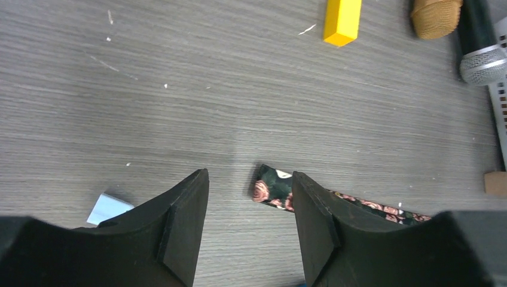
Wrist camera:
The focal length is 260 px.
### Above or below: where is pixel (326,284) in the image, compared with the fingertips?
below

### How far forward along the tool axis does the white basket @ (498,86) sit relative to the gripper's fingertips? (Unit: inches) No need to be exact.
8 in

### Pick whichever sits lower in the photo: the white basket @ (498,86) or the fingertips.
the fingertips

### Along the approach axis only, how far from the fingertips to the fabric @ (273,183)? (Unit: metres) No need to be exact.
0.04 m

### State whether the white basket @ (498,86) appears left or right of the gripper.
right

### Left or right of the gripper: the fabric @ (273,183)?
right

